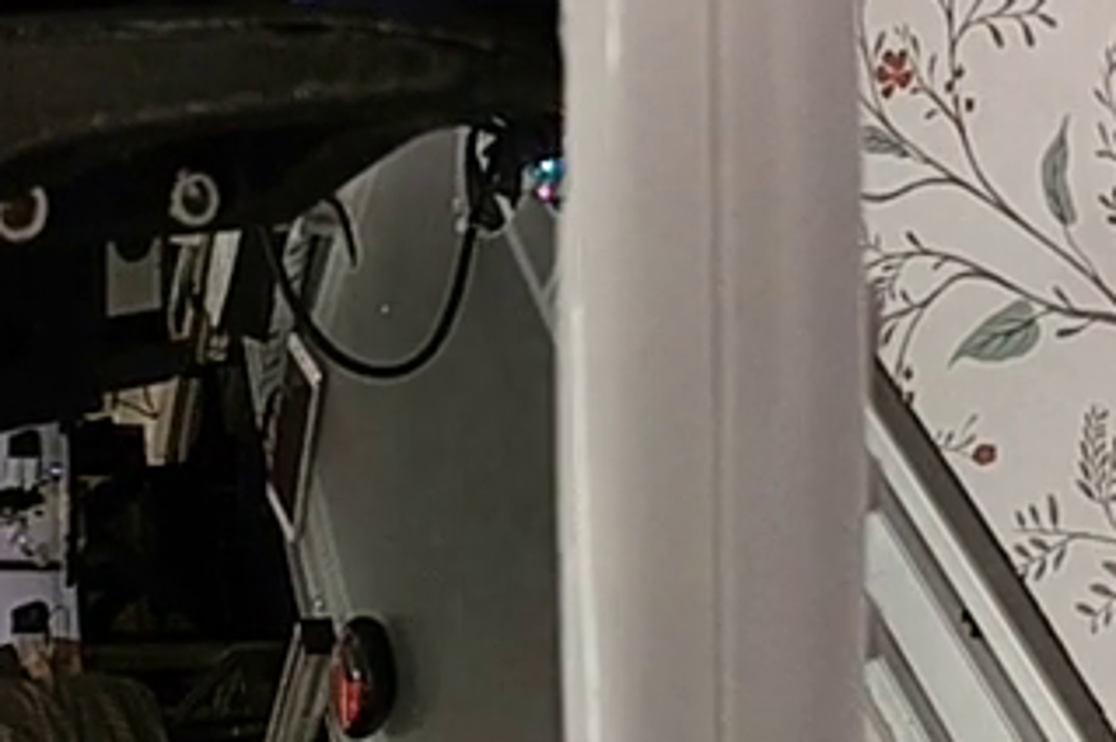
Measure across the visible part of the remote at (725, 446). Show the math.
True span: about 1.6 cm
Edge pixels: (558, 446), (865, 446)
Apparent span = 865 - 558 = 307 px
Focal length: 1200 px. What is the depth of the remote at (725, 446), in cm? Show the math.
Depth = focal length * true span / apparent span = 1200 * 1.6 / 307 = 6.3 cm
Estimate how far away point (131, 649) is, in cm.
322.9
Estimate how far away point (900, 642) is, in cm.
34.2
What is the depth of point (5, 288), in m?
0.123
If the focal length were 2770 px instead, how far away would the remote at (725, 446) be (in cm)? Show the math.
Depth = focal length * true span / apparent span = 2770 * 1.6 / 307 = 14.4 cm
